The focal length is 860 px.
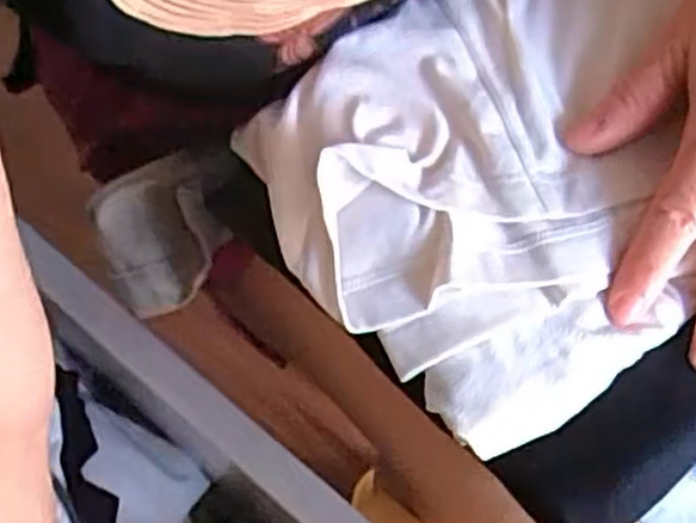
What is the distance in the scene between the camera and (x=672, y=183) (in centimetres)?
29.0

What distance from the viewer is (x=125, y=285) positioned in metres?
0.422

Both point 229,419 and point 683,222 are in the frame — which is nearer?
point 683,222

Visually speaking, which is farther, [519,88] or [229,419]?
[229,419]

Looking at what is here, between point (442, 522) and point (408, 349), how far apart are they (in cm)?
11.5

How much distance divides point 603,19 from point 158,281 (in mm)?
229

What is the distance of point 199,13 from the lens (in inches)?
11.48

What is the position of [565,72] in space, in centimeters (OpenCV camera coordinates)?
(8.4, -7.2, 32.6)

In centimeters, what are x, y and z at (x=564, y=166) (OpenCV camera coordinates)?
(8.1, -3.5, 31.6)

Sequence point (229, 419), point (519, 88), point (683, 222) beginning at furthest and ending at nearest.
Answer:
point (229, 419) → point (519, 88) → point (683, 222)

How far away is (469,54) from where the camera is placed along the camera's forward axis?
0.332 m

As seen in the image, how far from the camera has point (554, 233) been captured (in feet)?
0.974

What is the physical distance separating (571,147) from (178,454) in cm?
33.0

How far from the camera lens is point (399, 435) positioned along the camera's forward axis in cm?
37.2

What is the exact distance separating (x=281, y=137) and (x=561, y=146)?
102 millimetres

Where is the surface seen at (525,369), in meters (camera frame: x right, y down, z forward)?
(0.060, 0.036, 0.283)

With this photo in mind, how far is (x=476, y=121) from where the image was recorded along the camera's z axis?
0.320 m

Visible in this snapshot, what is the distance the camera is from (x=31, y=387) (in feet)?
1.105

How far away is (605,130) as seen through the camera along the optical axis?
12.12 inches

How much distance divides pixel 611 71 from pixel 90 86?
250 mm

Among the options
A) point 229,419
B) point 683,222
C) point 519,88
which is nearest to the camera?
point 683,222

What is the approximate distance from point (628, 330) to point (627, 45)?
11.0 centimetres
